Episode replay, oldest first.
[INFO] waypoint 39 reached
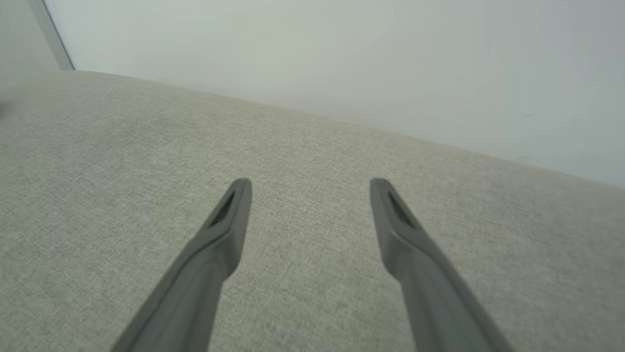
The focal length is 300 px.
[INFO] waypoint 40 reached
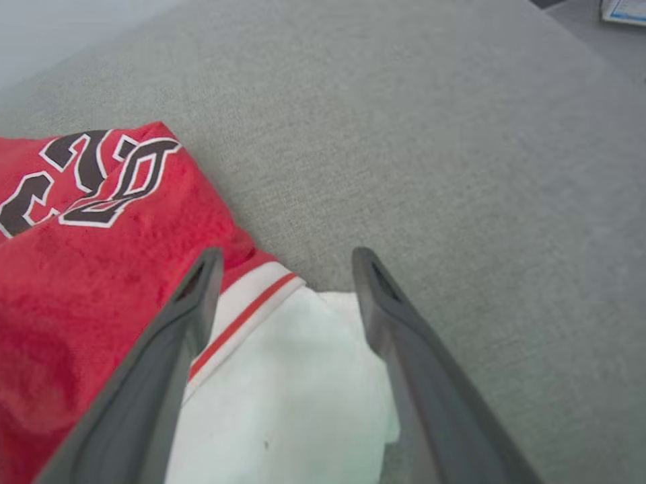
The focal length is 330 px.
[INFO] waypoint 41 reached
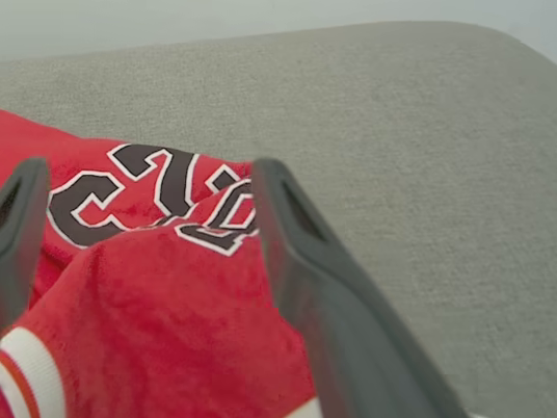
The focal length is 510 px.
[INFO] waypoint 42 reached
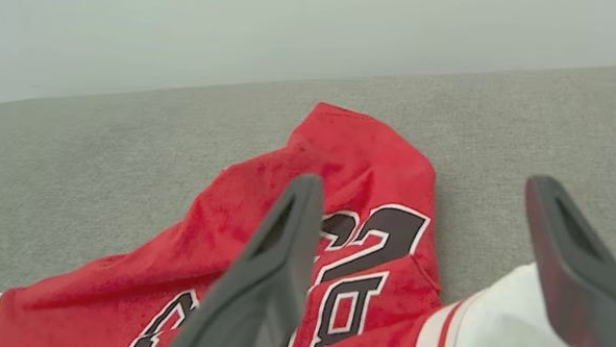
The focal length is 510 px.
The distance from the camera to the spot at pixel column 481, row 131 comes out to 36.7cm.
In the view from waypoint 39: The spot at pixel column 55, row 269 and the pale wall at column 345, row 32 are 41.2cm apart.
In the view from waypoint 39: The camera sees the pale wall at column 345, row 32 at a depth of 42.0cm.
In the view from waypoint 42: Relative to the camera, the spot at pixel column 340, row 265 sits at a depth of 26.8cm.
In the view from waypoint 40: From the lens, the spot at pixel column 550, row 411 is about 12.8cm away.
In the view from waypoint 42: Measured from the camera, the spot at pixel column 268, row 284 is 8.1cm away.
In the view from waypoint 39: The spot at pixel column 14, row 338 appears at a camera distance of 12.8cm.
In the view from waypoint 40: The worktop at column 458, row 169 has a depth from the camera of 17.1cm.
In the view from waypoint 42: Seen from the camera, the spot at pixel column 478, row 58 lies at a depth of 62.6cm.
